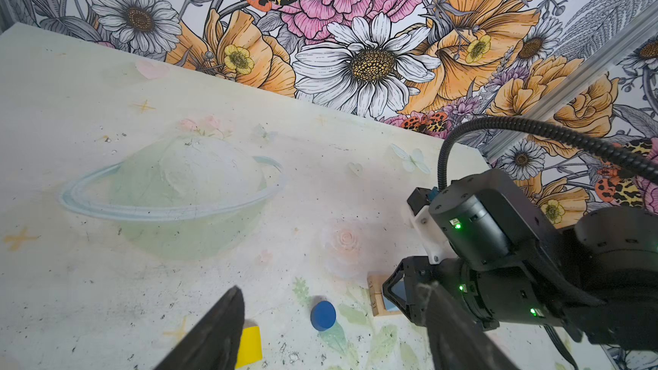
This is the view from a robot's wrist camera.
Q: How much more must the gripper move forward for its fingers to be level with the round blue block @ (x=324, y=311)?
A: 5.8 in.
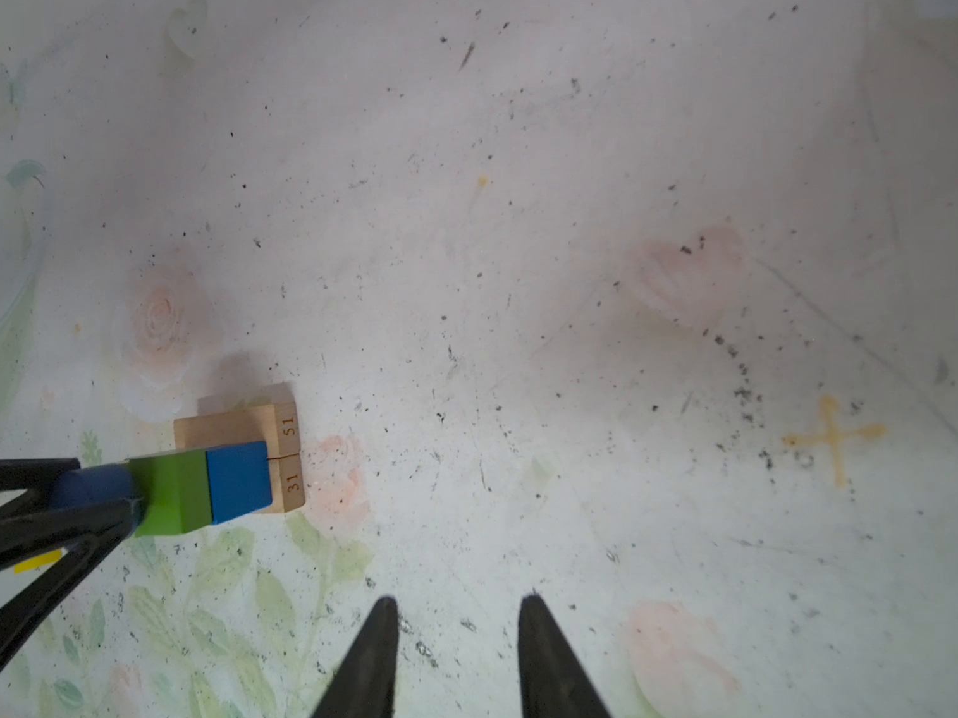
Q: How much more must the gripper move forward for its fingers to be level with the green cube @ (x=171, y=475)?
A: 2.9 in.
